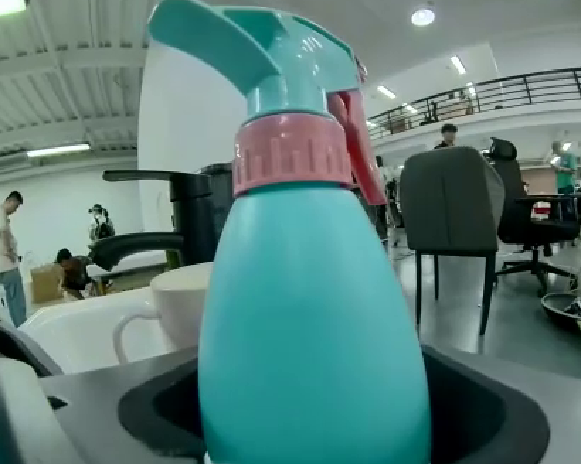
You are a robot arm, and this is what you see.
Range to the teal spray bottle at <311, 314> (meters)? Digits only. 0.048
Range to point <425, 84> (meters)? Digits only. 4.770
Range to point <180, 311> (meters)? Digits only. 0.118
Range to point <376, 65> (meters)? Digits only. 5.145
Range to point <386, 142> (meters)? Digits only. 5.526
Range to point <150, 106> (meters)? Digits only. 1.590
